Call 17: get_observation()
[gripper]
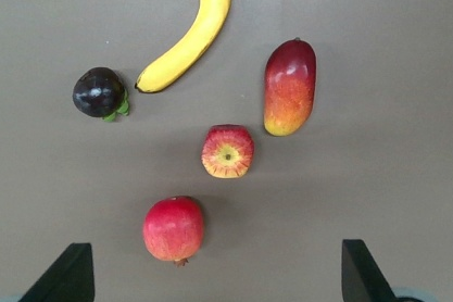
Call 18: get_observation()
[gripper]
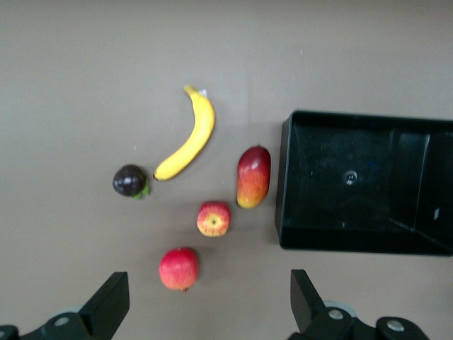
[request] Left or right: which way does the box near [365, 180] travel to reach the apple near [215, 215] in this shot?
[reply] Left.
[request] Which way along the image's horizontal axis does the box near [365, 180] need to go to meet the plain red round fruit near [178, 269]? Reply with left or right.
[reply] Left.
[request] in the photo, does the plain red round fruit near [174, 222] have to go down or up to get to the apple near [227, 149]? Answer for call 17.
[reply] Up.
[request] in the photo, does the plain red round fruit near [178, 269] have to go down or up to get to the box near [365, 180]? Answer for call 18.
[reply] Up.
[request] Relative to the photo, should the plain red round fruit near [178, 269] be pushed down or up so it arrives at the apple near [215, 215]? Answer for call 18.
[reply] Up.
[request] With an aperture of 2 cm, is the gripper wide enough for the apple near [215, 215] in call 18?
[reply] No.
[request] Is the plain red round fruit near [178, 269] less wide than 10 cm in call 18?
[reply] Yes.
